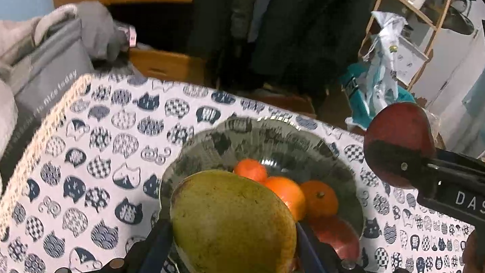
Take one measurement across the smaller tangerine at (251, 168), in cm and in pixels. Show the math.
Real size: about 3.8 cm
Endpoints: (237, 164), (267, 174)
Size in the image = sqrt((267 - 237)^2 + (174 - 164)^2) = 32 px
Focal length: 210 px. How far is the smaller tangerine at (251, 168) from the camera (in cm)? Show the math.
Depth = focal length * real size / size in the image = 210 * 3.8 / 32 = 24.9 cm
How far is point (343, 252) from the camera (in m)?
0.155
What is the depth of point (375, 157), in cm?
12.4
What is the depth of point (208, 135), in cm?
29.9
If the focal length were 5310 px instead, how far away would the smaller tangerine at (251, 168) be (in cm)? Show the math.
Depth = focal length * real size / size in the image = 5310 * 3.8 / 32 = 630.6 cm
